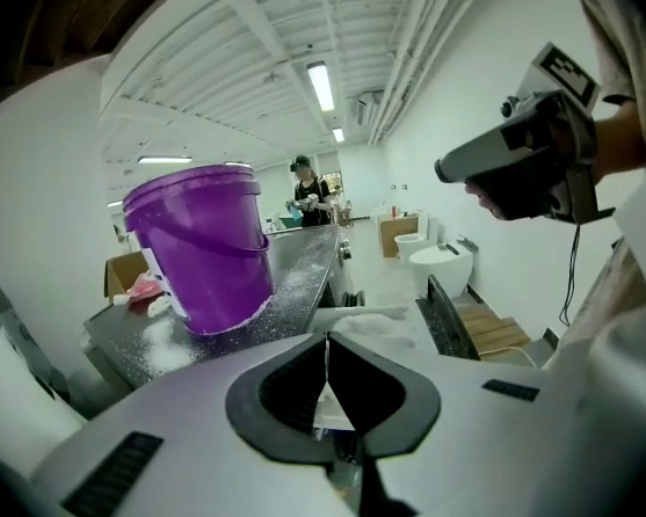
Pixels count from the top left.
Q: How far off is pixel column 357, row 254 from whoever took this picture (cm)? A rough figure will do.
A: 308 cm
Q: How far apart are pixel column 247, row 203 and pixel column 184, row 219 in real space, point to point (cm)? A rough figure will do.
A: 7 cm
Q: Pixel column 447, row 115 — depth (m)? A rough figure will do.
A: 1.31 m
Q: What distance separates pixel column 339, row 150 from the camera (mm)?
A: 4251 mm
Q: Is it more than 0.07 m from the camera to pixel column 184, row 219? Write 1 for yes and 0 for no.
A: 1
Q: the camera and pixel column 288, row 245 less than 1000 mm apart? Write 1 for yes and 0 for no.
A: 1
